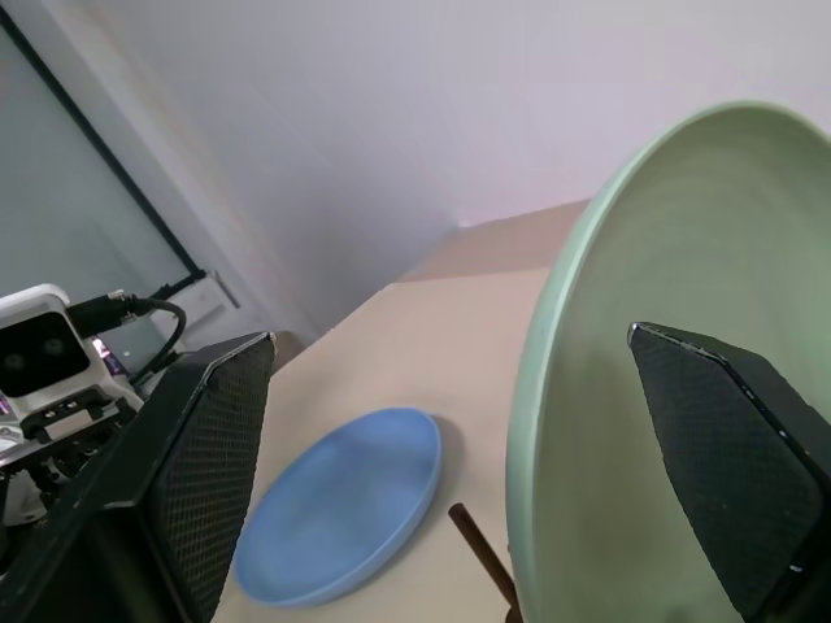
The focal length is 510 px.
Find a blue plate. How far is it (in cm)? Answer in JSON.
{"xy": [344, 506], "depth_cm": 42.6}
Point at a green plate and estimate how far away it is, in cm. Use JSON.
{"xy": [705, 239], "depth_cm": 14.5}
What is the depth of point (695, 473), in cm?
8.1
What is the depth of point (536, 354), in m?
0.096
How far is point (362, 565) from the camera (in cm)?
32.4
